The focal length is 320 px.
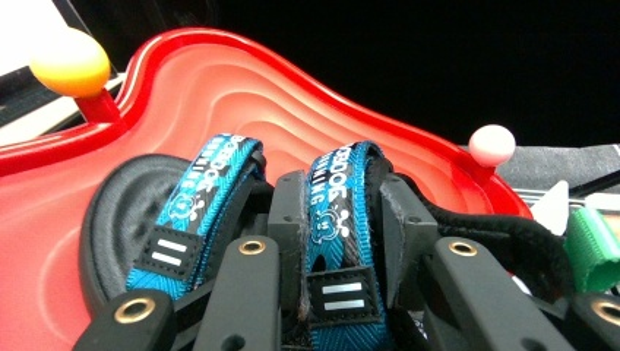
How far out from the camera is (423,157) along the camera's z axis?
0.270m

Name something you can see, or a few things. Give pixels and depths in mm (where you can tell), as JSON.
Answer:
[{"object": "orange knob", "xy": [69, 62], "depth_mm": 142}, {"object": "red tray", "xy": [242, 81], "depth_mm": 244}, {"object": "sandal", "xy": [212, 182]}]

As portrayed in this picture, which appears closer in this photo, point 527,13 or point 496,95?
point 527,13

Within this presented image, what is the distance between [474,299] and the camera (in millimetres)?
57

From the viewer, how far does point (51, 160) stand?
0.151m

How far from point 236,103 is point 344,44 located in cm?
119.8

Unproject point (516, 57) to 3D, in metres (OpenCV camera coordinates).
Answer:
(0.777, -0.444, 1.183)

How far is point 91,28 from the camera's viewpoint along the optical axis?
4.818ft

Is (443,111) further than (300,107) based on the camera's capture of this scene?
Yes

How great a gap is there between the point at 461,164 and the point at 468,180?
0.015m

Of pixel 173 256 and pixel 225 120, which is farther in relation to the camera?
pixel 225 120

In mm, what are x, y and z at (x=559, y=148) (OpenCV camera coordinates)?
(1181, -130, 1492)

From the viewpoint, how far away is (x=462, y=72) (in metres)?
1.272

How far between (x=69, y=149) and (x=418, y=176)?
0.748 feet

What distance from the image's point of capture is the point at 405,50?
1262 millimetres

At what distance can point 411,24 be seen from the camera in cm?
119.1

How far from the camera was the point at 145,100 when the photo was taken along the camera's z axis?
0.197m

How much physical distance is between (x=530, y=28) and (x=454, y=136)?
1.726ft
